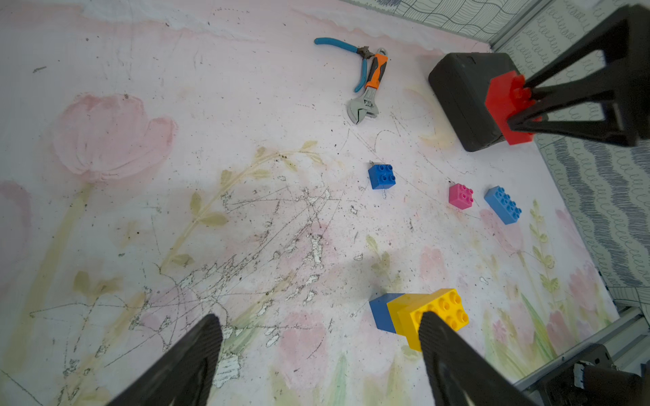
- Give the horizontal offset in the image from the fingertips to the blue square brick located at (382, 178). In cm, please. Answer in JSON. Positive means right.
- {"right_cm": 9.4}
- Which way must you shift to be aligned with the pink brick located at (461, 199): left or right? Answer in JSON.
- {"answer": "right"}
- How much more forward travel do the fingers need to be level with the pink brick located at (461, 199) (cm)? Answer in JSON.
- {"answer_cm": 28.5}
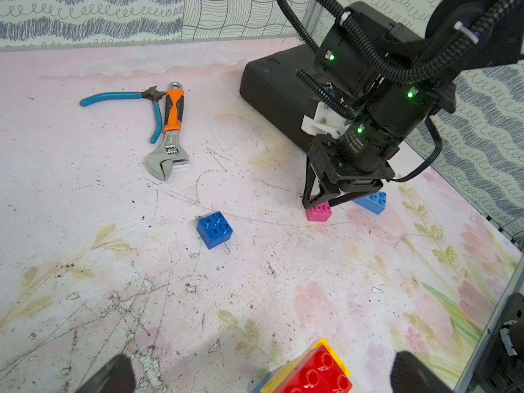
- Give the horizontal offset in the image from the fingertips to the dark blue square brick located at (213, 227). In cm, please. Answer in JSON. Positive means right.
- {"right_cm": -5.9}
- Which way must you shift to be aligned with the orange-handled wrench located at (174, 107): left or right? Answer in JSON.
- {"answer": "left"}
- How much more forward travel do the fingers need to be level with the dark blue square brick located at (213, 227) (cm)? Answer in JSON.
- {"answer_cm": 23.2}
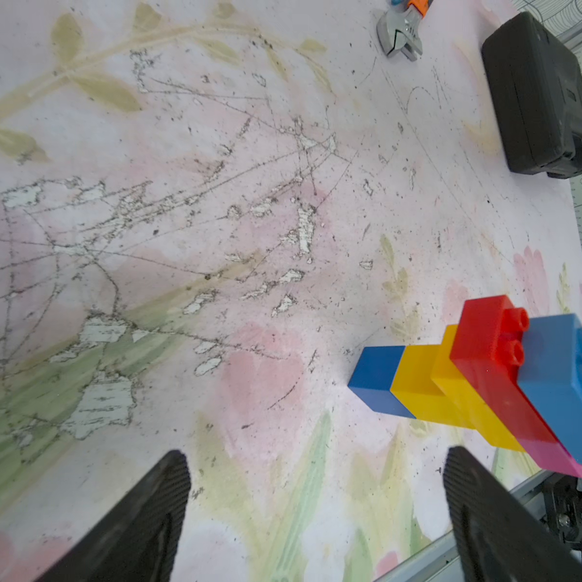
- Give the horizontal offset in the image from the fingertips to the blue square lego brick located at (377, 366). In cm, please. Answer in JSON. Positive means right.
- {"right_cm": 4.0}
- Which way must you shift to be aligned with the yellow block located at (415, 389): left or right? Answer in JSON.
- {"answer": "right"}
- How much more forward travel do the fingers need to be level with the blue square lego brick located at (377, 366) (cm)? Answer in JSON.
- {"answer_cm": 11.1}
